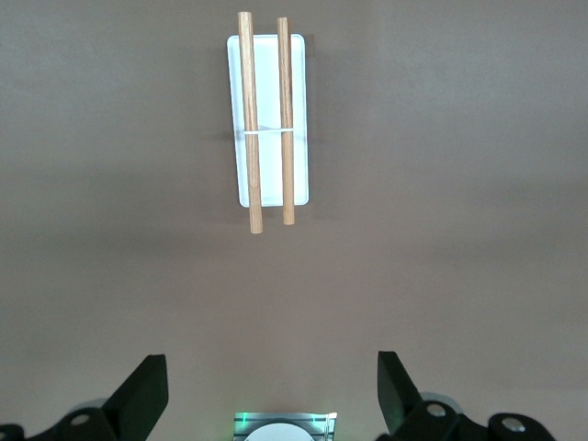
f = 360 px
Guess how far the spot at pixel (333, 185) is from the lens. Tell me briefly.
Answer:
21.7 inches or so.
Say the depth of the spot at pixel (310, 413). Tell me briefly.
Answer:
Estimated at 26.9 inches.
In this picture, how far from the camera is the spot at pixel (197, 232)? Tell me briefly.
Answer:
Somewhere near 22.2 inches.
